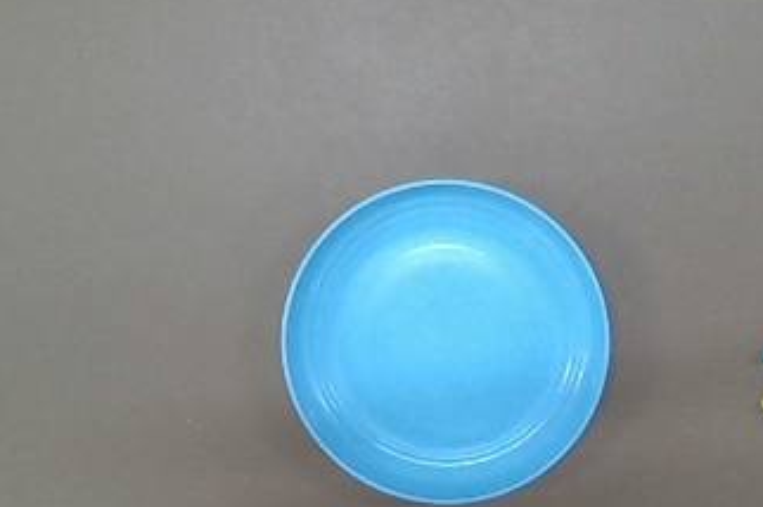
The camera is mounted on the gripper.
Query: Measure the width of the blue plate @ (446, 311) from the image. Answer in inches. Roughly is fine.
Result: 8in
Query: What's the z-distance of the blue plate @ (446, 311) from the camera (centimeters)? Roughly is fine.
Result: 57cm
